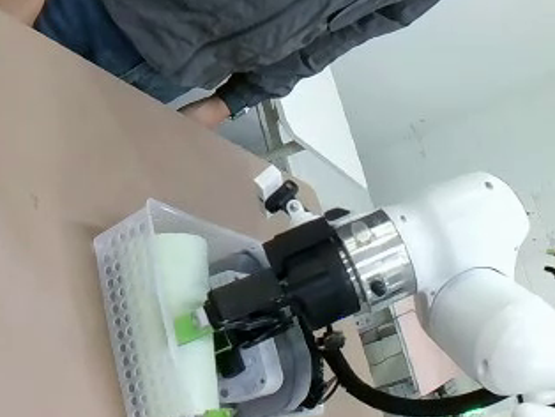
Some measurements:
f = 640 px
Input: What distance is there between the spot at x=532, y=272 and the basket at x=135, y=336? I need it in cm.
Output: roughly 355.0 cm
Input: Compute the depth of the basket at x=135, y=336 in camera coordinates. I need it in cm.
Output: roughly 54.0 cm
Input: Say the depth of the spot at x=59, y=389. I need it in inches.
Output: roughly 18.6 in
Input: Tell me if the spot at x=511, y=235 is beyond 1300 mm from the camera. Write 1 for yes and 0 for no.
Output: 0
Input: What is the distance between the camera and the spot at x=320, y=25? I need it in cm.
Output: roughly 80.7 cm
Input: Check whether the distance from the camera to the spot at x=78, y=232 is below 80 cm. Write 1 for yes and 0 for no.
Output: 1
